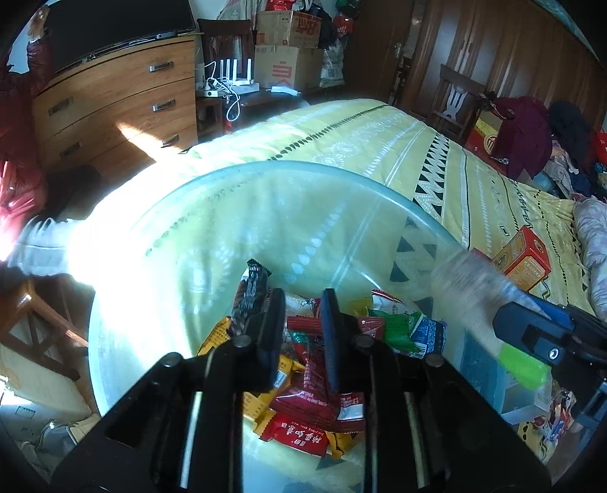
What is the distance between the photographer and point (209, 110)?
1.165 metres

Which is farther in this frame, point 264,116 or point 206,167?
point 264,116

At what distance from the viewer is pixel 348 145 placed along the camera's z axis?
23.15 inches

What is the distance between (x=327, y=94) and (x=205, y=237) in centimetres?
183.2

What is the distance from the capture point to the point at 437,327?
196mm

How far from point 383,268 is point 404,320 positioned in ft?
0.421

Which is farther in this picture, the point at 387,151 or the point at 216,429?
the point at 387,151

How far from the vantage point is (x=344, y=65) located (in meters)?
2.027

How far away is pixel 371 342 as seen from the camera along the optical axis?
0.077m

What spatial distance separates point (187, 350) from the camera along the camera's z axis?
201mm

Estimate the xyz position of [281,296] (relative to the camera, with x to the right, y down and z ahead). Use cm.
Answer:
(-0.9, 2.7, 11.0)

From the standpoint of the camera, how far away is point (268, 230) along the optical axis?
1.101 feet

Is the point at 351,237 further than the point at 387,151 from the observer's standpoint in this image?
No

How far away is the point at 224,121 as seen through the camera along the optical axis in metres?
1.101

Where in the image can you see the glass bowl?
(159, 243)

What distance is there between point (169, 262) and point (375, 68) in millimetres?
2530

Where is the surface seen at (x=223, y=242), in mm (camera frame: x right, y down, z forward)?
(-101, 2, 299)

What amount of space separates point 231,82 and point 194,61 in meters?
0.367
